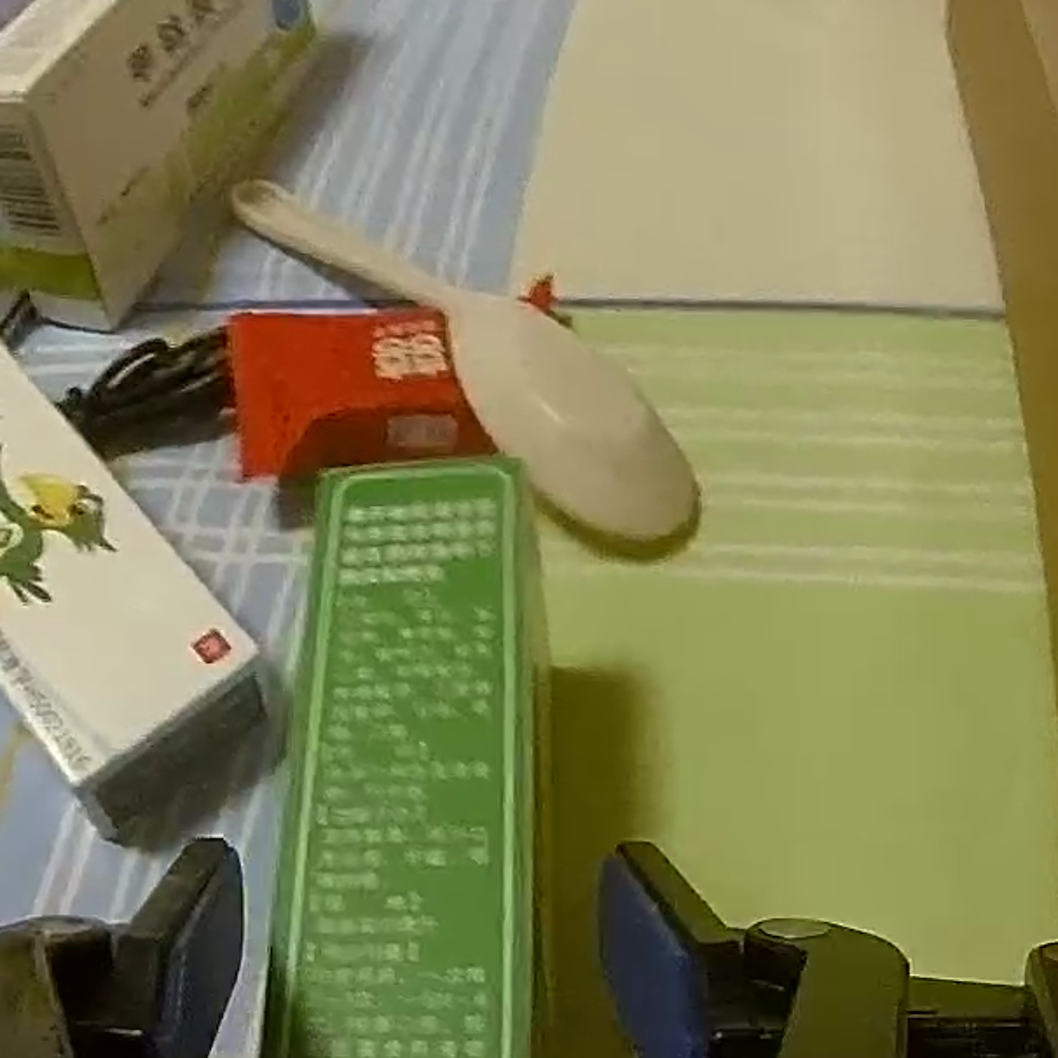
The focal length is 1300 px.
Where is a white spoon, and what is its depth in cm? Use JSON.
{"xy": [556, 398], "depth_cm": 24.8}
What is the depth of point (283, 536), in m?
0.263
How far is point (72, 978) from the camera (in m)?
0.096
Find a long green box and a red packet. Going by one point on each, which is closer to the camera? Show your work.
Long green box: pixel (409, 833), depth ≈ 12.8 cm
Red packet: pixel (348, 391), depth ≈ 25.7 cm
Compare the depths: 12.8 < 25.7
Closer to the camera: long green box
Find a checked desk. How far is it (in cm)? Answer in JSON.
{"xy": [802, 123], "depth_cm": 32.0}
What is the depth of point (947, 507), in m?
0.241
